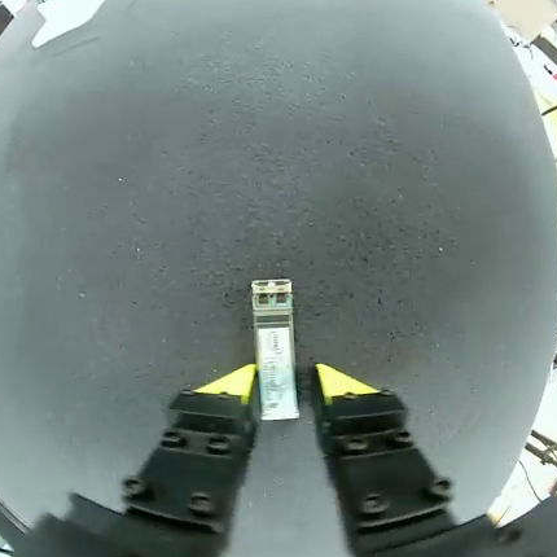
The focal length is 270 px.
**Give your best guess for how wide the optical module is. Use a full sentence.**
From the image, the width of the optical module is estimated at 1.5 cm.

